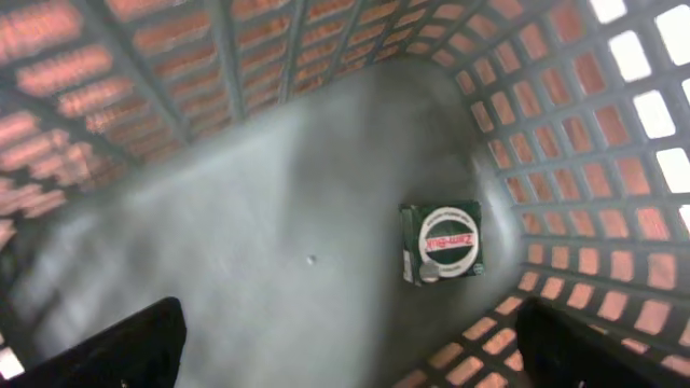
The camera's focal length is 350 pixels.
my fingertips and the round label @ (449, 233): how far apart, in centimeters? 20
